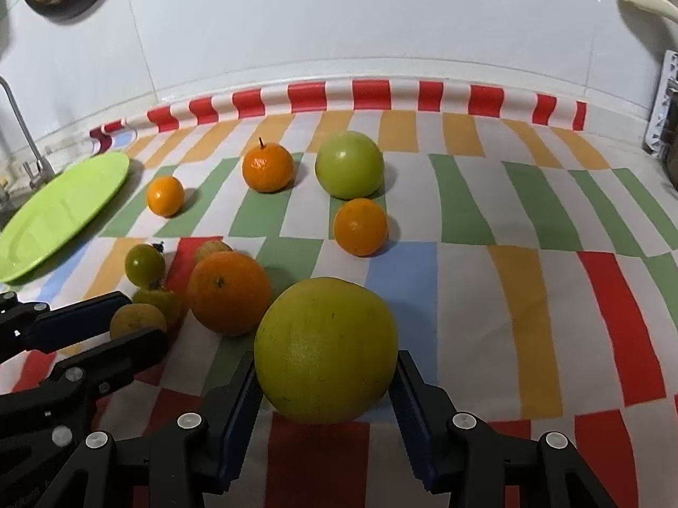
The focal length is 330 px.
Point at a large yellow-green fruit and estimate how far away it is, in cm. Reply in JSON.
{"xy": [325, 349], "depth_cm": 8.8}
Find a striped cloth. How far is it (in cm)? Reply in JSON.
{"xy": [547, 277], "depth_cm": 16.4}
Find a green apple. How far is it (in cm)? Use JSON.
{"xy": [349, 164], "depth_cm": 20.7}
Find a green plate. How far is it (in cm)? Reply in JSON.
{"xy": [62, 208], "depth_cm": 29.1}
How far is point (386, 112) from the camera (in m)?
0.337
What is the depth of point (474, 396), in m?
0.127
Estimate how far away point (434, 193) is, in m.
0.227
